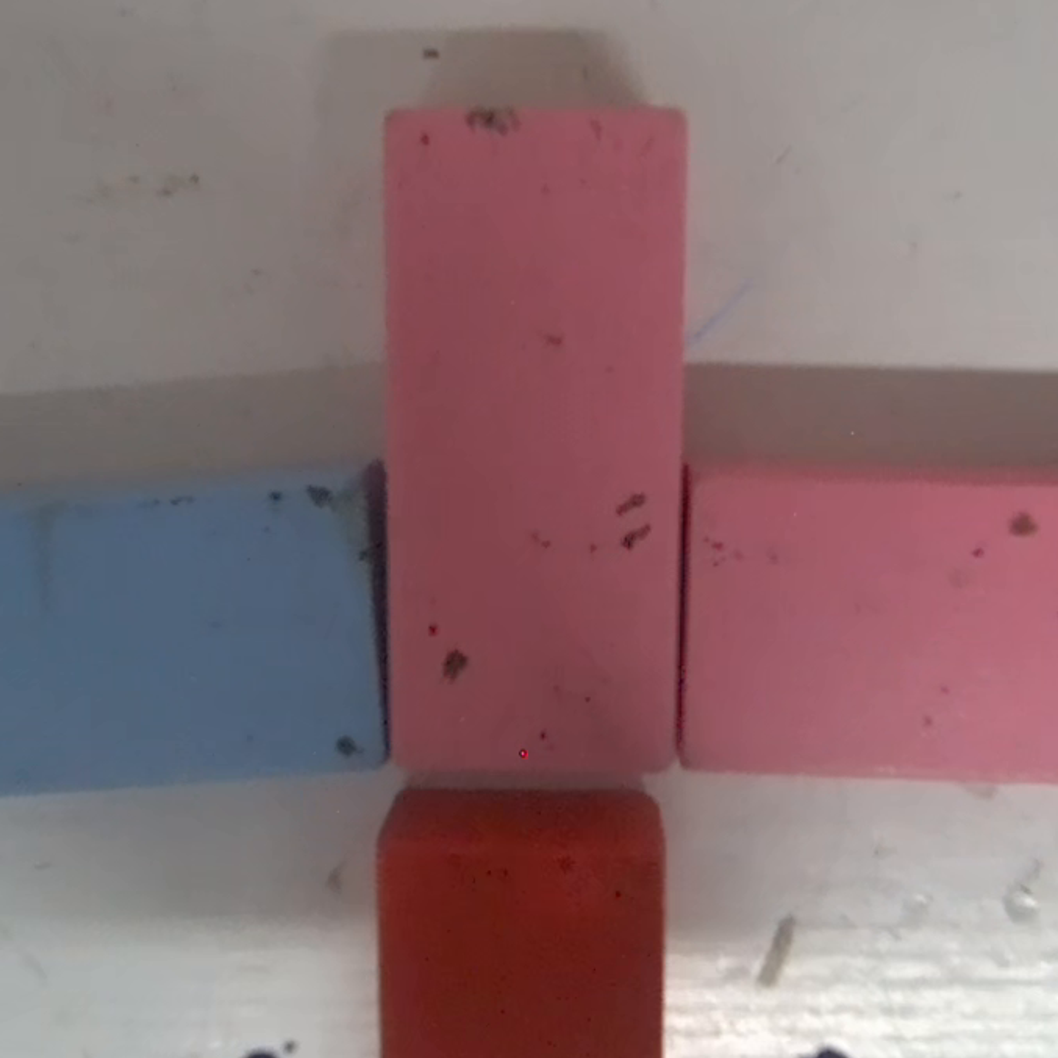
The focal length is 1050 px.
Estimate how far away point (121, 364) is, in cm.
11.5
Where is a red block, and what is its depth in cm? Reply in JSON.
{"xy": [514, 883], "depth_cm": 10.6}
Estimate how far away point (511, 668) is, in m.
0.103
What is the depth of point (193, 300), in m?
0.114
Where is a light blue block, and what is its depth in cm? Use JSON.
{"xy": [25, 641], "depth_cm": 10.4}
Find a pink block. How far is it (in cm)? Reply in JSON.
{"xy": [535, 205], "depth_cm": 9.7}
